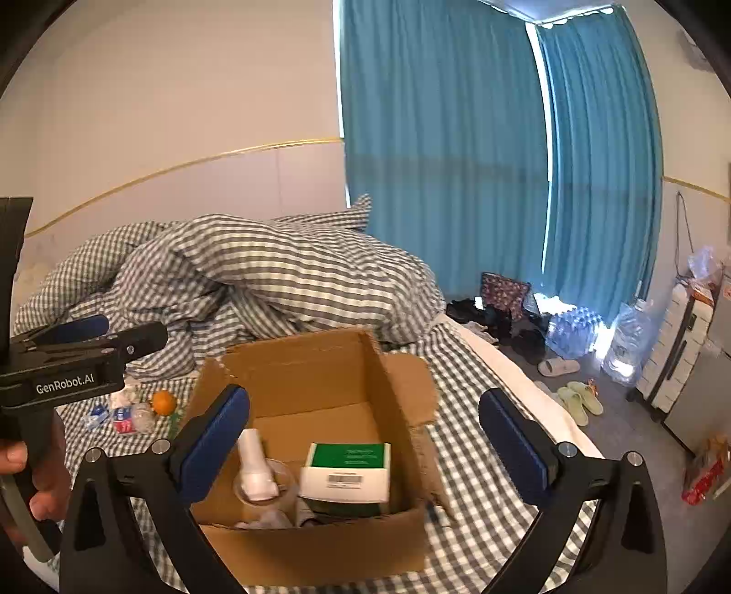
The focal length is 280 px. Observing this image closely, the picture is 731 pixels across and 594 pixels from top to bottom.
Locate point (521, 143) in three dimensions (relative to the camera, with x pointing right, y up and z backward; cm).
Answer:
(108.3, 113.2, -150.3)

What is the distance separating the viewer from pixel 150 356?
1.745 feet

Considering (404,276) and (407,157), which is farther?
(407,157)

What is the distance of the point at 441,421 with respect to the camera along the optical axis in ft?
1.322

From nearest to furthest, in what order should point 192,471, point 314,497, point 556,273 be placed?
1. point 192,471
2. point 314,497
3. point 556,273

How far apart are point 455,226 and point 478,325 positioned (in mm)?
638

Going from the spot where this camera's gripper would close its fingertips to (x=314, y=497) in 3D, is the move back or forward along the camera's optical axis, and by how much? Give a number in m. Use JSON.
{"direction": "forward", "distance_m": 0.108}

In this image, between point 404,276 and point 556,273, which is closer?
point 404,276

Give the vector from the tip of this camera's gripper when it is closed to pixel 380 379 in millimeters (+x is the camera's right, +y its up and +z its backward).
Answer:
(18, -54, -218)

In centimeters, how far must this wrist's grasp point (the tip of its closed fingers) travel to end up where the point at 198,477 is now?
8.5

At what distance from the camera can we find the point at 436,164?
1.463 m

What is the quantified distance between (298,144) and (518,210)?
1.513m

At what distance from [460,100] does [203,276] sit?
169.7 centimetres

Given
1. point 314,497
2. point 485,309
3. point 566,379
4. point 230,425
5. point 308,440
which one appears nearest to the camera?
point 230,425

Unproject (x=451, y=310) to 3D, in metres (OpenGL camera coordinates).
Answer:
(0.569, -0.025, -1.825)

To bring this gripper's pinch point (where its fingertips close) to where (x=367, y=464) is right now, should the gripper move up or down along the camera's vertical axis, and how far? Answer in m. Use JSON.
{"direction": "down", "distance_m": 0.132}

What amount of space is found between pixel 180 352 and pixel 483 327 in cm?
159.6

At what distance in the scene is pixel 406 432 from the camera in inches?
9.51

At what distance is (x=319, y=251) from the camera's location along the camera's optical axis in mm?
453

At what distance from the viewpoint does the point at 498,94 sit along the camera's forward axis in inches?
51.96

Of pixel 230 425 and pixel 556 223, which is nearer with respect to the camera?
pixel 230 425

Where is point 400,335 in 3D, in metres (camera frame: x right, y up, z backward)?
(0.063, -0.052, -0.506)

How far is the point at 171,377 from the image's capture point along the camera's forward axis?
0.548 meters

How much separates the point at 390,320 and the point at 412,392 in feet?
0.622

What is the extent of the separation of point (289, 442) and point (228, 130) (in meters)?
1.370

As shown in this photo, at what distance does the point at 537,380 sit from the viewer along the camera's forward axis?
48.56 inches

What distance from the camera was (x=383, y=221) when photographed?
5.003 feet
